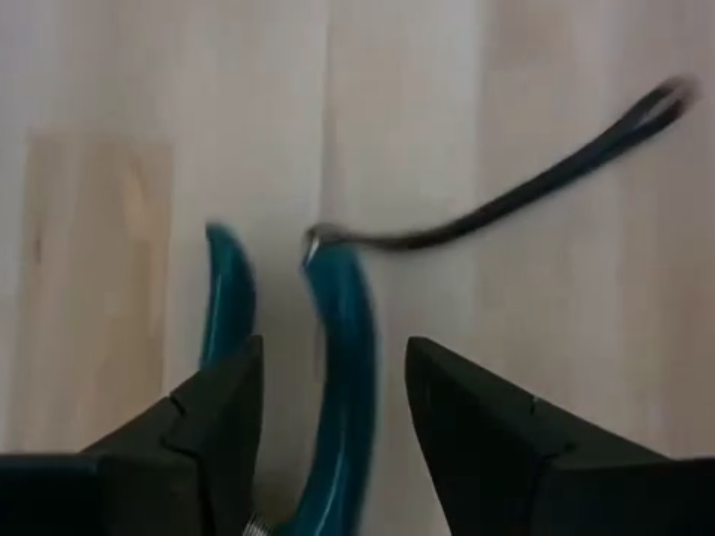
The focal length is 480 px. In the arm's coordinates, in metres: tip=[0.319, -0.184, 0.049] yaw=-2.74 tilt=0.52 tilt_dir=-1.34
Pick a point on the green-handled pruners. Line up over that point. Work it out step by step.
Green-handled pruners: pixel (352, 358)
Where the gripper would land: (326, 356)
Gap right in the picture ≈ 0.006 m
Gap up in the picture ≈ -0.001 m
Picture right, in the arm's axes = (cos(yaw), sin(yaw)) = (cos(-2.74), sin(-2.74)) = (-0.920, -0.391)
Picture up, in the arm's axes = (-sin(yaw), cos(yaw)) = (0.391, -0.920)
Move = gap right * picture right + gap up * picture up = 0.006 * (-0.920, -0.391) + (-0.001) * (0.391, -0.920) = (-0.006, -0.001) m
Target = tip + move = (0.319, -0.184) + (-0.006, -0.001) = (0.313, -0.185) m
Distance to move = sqrt((-0.006)^2 + (-0.001)^2) = 0.006 m
Already lined up (within 0.02 m)? 0.006 < 0.02, so yes
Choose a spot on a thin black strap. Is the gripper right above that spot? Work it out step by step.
Thin black strap: pixel (513, 201)
Where the gripper would land: (326, 356)
Gap right in the picture ≈ 0.057 m
Gap up in the picture ≈ 0.044 m
Picture right, in the arm's axes = (cos(yaw), sin(yaw)) = (cos(-2.74), sin(-2.74)) = (-0.920, -0.391)
Picture up, in the arm's axes = (-sin(yaw), cos(yaw)) = (0.391, -0.920)
Move = gap right * picture right + gap up * picture up = 0.057 * (-0.920, -0.391) + 0.044 * (0.391, -0.920) = (-0.035, -0.063) m
Target = tip + move = (0.319, -0.184) + (-0.035, -0.063) = (0.284, -0.247) m
Distance to move = sqrt((-0.035)^2 + (-0.063)^2) = 0.072 m
Lined up (within 0.02 m)? 0.072 >= 0.02, so no
